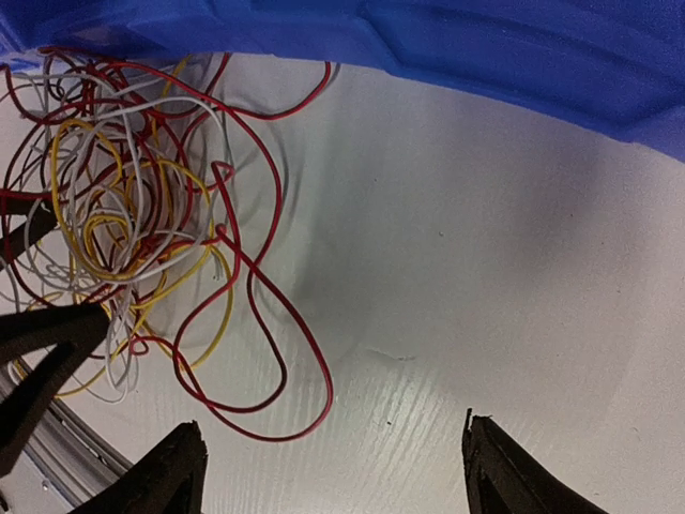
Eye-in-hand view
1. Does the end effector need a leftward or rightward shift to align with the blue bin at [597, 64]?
right
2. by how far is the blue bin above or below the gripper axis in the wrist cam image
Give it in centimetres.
up: 9.9 centimeters
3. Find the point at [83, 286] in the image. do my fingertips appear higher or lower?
lower
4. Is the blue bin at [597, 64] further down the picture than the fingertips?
no
